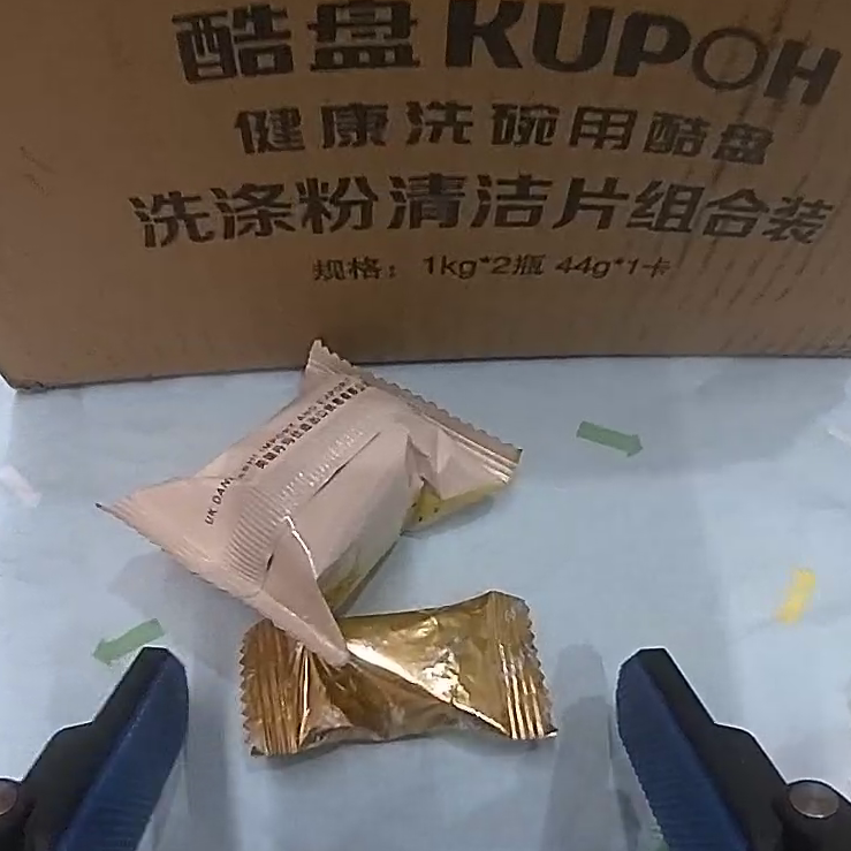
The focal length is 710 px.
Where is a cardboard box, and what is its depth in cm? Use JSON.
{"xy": [221, 30], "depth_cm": 8.3}
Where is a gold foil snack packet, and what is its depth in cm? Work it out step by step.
Position in the image: (457, 665)
Edge pixels: (242, 696), (539, 663)
Size in pixels = √((539 - 242)² + (696 - 663)²) = 299 px
True size ≈ 5.6 cm
Distance = focal length · true size / size in pixels = 710 · 5.6 / 299 = 13.3 cm
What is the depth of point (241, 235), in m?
0.122
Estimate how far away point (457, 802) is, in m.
0.122
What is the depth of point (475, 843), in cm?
11.8
